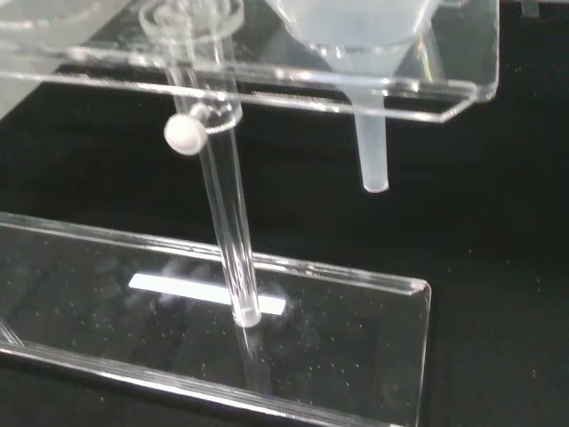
Q: Q: distance between pixel <292, 76> and pixel <156, 39>? Measure in cm.
A: 4.5 centimetres
Q: Is pixel <292, 76> nearer than 20 centimetres to the camera or not? (yes/no)
A: Yes
Q: Checking: how far is pixel <156, 39> from my camera right now? Measure in cm.
A: 16.6 centimetres
Q: What's the depth to pixel <465, 68>? Measure in cm.
A: 14.8 centimetres
Q: Need depth of pixel <31, 111> from the camera. Measure in cm.
A: 50.1 centimetres
Q: What distance separates pixel <127, 334> from the camera? Measure in cm.
A: 30.9 centimetres
